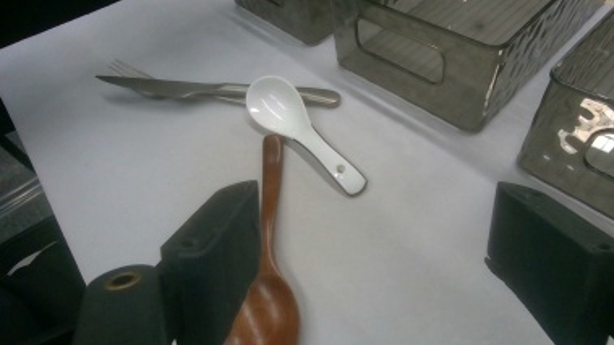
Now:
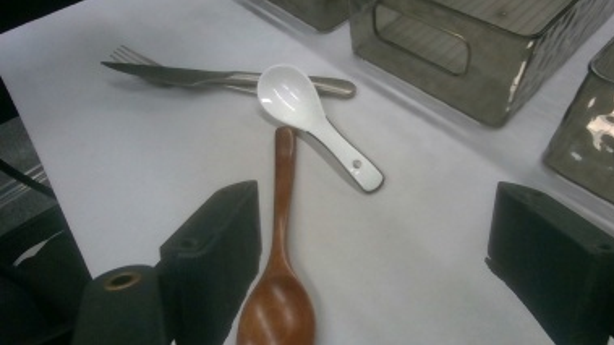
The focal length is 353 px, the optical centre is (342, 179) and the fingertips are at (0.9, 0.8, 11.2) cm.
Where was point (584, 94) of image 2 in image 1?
[549, 100]
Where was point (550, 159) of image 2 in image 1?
[524, 161]
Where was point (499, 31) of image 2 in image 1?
[471, 42]
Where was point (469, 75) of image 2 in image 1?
[445, 83]
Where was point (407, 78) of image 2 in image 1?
[389, 87]
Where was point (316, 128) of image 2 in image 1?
[302, 136]
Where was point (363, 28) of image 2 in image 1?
[347, 41]
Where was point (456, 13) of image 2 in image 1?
[430, 26]
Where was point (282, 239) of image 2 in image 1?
[269, 241]
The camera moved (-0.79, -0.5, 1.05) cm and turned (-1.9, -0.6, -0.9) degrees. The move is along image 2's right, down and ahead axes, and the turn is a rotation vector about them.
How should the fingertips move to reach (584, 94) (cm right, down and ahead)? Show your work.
Match in image 1: (549, 100)
Lens distortion: small
Corrected for the turn = (549, 100) rotated by (1.9, 0.6, 0.9) degrees = (557, 90)
Shift in x = 557 − 584 = -27 px
Pixels from centre = 557 − 342 = 215 px
Depth = (focal length × move right − pixels from centre × move ahead) ÷ shift = (353 × (-0.79) − 215 × 1.05) ÷ (-27) = (-278.87 − 225.75) ÷ (-27) = -504.62 ÷ (-27) = 18.7 cm
Right of the camera ≈ 13.0 cm
Down from the camera ≈ -4.5 cm
Offset = (right, down, depth) − fingertips = (13.0, -4.5, 18.7) − (0.9, 0.8, 11.2) = (12.1, -5.3, 7.5) cm
If I closed now, would that point be between the fingertips? no
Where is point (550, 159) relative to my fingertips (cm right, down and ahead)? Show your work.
Match in image 1: (524, 161)
Lens distortion: small
Corrected for the turn = (524, 161) rotated by (1.9, 0.6, 0.9) degrees = (529, 152)
Shift in x = 529 − 550 = -21 px
Pixels from centre = 529 − 342 = 187 px
Depth = (focal length × move right − pixels from centre × move ahead) ÷ shift = (353 × (-0.79) − 187 × 1.05) ÷ (-21) = (-278.87 − 196.35) ÷ (-21) = -475.22 ÷ (-21) = 22.6 cm
Right of the camera = (x − centre x) × depth ÷ focal length = (550 − 342) × 22.6 ÷ 353 = 13.3 cm
Down from the camera = (y − centre y) × depth ÷ focal length = (159 − 179) × 22.6 ÷ 353 = -1.3 cm
Offset = (right, down, depth) − fingertips = (13.3, -1.3, 22.6) − (0.9, 0.8, 11.2) = (12.4, -2.1, 11.4) cm
If I closed now, would that point be between the fingertips? no
